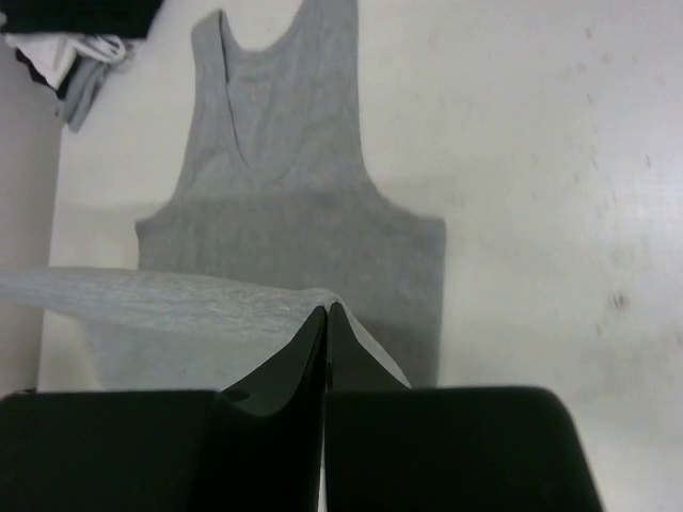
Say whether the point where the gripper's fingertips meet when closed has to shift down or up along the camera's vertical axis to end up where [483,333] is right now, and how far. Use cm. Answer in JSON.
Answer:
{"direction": "down", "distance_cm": 2.8}

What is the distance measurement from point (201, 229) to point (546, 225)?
0.324m

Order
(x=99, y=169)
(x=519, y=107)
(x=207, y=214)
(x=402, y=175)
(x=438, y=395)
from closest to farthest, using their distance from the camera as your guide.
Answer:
(x=438, y=395) → (x=519, y=107) → (x=402, y=175) → (x=207, y=214) → (x=99, y=169)

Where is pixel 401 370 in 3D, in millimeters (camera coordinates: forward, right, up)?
(301, 42, -79)

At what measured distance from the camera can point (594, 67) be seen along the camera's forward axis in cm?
24.3

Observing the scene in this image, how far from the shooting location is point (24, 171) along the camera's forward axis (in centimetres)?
65.0

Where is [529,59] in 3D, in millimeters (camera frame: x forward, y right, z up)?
(263, 118, 127)

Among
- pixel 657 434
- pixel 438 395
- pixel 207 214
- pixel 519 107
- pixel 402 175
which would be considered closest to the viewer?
pixel 438 395

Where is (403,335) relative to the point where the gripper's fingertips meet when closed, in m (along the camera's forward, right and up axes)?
(0.153, 0.048, -0.035)

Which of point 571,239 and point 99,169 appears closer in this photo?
point 571,239

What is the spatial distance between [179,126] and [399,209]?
0.292 m

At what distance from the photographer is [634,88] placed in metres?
0.232

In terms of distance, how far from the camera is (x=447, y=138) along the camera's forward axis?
0.953ft

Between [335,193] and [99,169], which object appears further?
[99,169]

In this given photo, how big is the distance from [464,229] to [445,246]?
0.057 feet

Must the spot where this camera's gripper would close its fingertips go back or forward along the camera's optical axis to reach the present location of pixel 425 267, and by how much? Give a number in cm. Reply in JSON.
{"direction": "forward", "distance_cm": 14.6}

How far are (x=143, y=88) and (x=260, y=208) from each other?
262mm

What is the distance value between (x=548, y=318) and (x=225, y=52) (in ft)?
1.270

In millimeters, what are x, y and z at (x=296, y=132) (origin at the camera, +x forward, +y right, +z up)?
(367, -41, 111)

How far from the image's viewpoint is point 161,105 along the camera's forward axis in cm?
48.3

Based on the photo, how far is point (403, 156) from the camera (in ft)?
1.012

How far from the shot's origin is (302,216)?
0.358 m

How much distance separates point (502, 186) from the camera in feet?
0.883

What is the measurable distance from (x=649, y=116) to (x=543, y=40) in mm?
79

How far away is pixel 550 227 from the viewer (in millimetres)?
253

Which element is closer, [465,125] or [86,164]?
[465,125]

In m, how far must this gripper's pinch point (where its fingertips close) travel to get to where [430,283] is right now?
0.158
